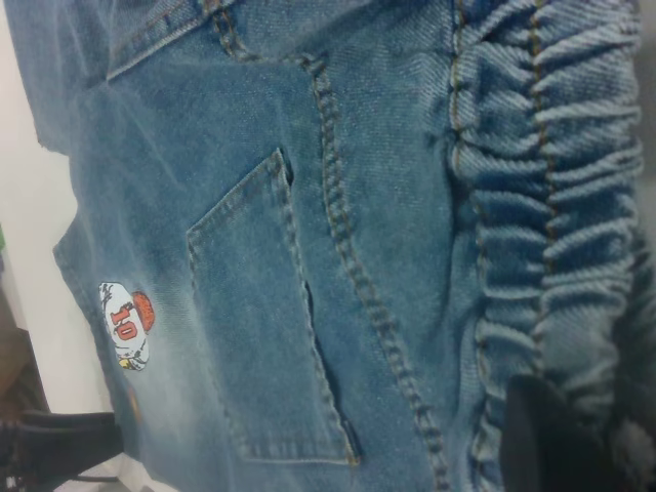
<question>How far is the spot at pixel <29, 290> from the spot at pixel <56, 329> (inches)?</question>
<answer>around 5.2 inches</answer>
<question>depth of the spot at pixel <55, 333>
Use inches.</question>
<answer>around 27.4 inches</answer>
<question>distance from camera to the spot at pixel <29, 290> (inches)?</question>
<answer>around 30.9 inches</answer>
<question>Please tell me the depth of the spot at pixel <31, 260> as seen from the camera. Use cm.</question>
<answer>around 72.7 centimetres</answer>
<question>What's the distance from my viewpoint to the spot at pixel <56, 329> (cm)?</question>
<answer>around 68.4 centimetres</answer>
